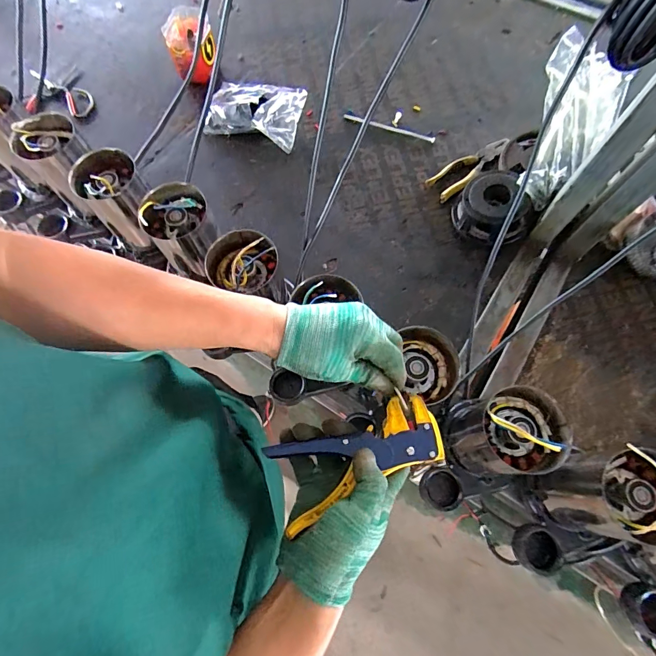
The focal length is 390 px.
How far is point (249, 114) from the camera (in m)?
0.767
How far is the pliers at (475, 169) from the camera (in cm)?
73.4
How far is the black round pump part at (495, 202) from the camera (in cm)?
67.3
